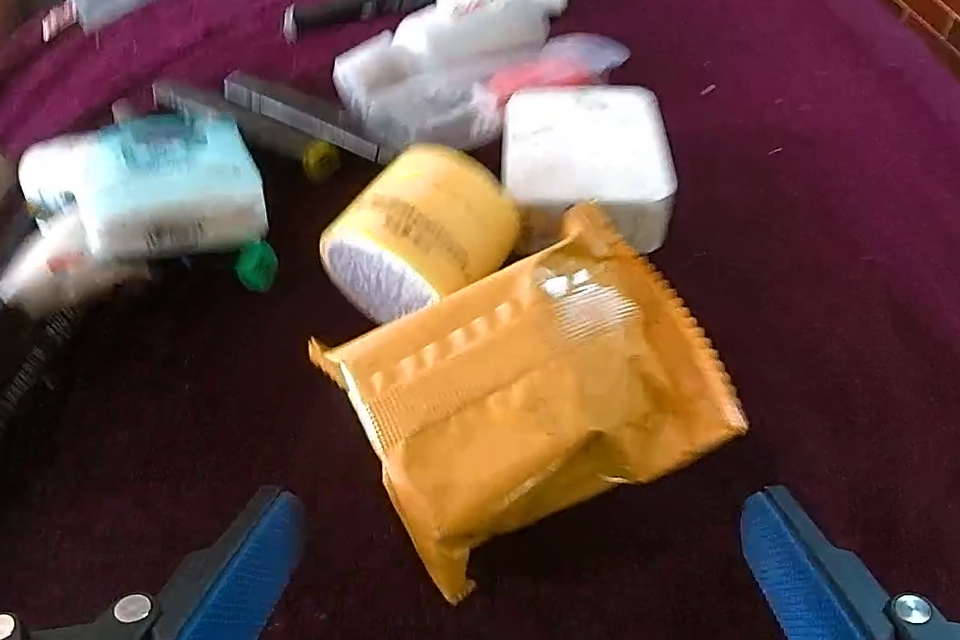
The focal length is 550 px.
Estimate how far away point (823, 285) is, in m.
0.14
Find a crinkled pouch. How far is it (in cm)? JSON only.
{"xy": [546, 379], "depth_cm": 10.6}
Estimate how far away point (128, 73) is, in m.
0.26
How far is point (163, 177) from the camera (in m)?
0.13
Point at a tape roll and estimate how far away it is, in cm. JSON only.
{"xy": [421, 227], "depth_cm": 11.8}
